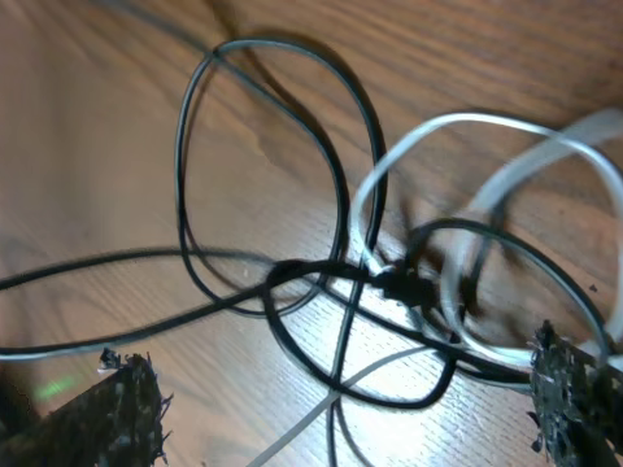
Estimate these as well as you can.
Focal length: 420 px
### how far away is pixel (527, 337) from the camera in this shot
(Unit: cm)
Somewhere near 18.9 centimetres.

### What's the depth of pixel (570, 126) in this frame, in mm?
168 millimetres, roughly.

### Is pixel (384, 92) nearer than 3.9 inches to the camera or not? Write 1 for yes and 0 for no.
0

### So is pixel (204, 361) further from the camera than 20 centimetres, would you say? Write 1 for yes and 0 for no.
1

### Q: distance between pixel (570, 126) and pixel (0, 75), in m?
Just about 0.449 metres.

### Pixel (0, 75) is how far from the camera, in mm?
Roughly 384 millimetres.

